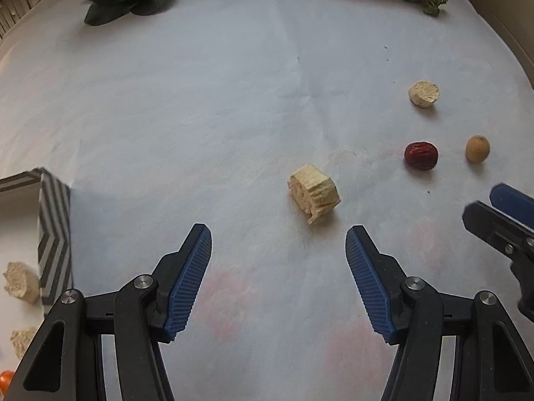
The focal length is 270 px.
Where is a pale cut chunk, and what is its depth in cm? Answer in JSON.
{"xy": [315, 199], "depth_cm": 14.7}
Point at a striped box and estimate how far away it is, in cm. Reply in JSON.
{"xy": [50, 213], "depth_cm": 12.3}
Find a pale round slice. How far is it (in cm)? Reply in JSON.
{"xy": [424, 94], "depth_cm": 20.8}
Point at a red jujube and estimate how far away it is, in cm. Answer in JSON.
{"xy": [421, 155], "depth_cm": 17.8}
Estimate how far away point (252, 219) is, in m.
0.163
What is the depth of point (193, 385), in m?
0.115
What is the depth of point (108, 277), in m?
0.136
